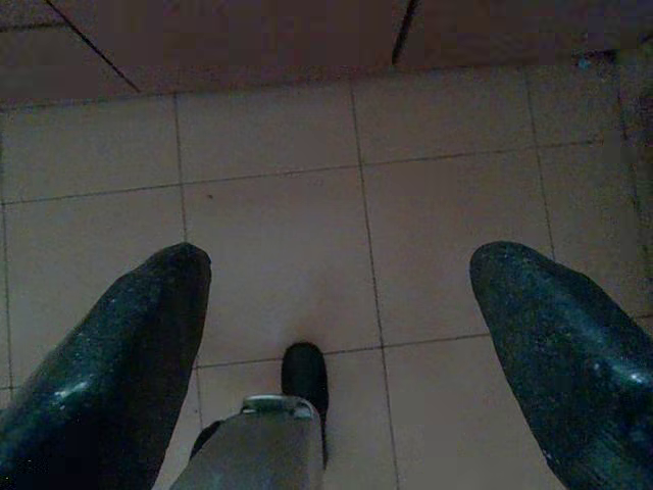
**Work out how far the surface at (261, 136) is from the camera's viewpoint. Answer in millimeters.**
687 mm

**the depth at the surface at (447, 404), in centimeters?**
64.3 cm

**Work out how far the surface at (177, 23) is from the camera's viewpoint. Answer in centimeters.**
45.7 cm

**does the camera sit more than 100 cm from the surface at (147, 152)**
No

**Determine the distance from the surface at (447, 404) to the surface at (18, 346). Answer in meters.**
0.687 m

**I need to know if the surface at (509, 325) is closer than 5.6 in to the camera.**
Yes

